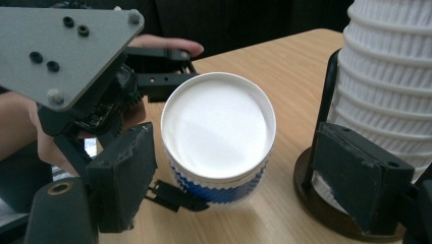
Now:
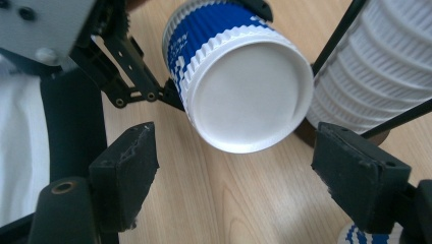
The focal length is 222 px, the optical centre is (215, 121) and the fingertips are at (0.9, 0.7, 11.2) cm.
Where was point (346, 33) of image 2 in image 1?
[331, 106]
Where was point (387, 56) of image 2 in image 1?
[379, 114]
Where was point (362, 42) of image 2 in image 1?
[349, 108]
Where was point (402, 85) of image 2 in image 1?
[409, 138]
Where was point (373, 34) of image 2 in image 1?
[356, 99]
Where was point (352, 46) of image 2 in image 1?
[341, 114]
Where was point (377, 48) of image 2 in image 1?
[366, 109]
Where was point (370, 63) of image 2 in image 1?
[366, 124]
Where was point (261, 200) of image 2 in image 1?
out of view
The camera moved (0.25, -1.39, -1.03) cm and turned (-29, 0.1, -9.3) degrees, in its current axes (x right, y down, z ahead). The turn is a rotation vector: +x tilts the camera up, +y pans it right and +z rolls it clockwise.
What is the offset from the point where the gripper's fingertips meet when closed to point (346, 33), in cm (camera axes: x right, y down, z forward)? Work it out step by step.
In image 1: (331, 106)
Lens distortion: small
Corrected for the turn = (331, 106) rotated by (29, -0.1, 9.3) degrees = (360, 3)
Shift in y = 3 − 33 = -30 px
Pixels from centre = 3 − 121 = -118 px
Depth = (focal length × move down − pixels from centre × move ahead) ÷ shift = (222 × (-1.39) − (-118) × (-1.03)) ÷ (-30) = (-308.58 − 121.54) ÷ (-30) = -430.12 ÷ (-30) = 14.3 cm
Right of the camera = (x − centre x) × depth ÷ focal length = (346 − 215) × 14.3 ÷ 222 = 8.4 cm
Down from the camera = (y − centre y) × depth ÷ focal length = (33 − 121) × 14.3 ÷ 222 = -5.7 cm
From the fingertips = (right, down, depth) − fingertips = (8.4, -5.7, 14.3) − (0.9, 0.7, 11.2) = (7.5, -6.4, 3.1) cm
Between the fingers? no
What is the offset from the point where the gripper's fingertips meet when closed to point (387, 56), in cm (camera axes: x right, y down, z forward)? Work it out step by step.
In image 1: (379, 114)
Lens distortion: small
Corrected for the turn = (379, 114) rotated by (29, -0.1, 9.3) degrees = (408, 22)
Shift in y = 22 − 56 = -34 px
Pixels from centre = 22 − 121 = -99 px
Depth = (focal length × move down − pixels from centre × move ahead) ÷ shift = (222 × (-1.39) − (-99) × (-1.03)) ÷ (-34) = (-308.58 − 101.97) ÷ (-34) = -410.55 ÷ (-34) = 12.1 cm
Right of the camera = (x − centre x) × depth ÷ focal length = (387 − 215) × 12.1 ÷ 222 = 9.4 cm
Down from the camera = (y − centre y) × depth ÷ focal length = (56 − 121) × 12.1 ÷ 222 = -3.5 cm
From the fingertips = (right, down, depth) − fingertips = (9.4, -3.5, 12.1) − (0.9, 0.7, 11.2) = (8.5, -4.2, 0.9) cm
Between the fingers? no
